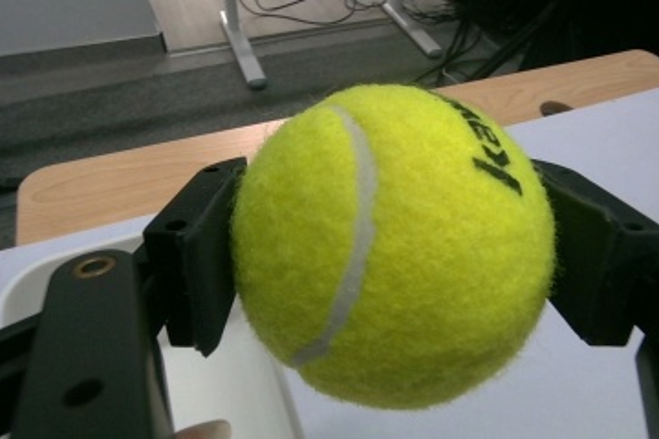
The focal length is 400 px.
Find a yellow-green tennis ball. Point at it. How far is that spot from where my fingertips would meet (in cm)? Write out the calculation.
Where the fingertips would meet: at (374, 202), depth ≈ 10.8 cm
Yellow-green tennis ball: at (392, 218), depth ≈ 6.6 cm
Forward = object depth - fingertip depth = 6.6 - 10.8 = -4.2 cm
Right of the fingertips ≈ 0.1 cm
Down from the fingertips ≈ 0.4 cm
Distance = sqrt(forward^2 + right^2 + down^2) = sqrt((-4.2)^2 + 0.1^2 + 0.4^2) = 4.2 cm
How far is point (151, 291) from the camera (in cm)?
7.5
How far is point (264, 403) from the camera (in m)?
0.24
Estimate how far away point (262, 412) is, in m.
0.23
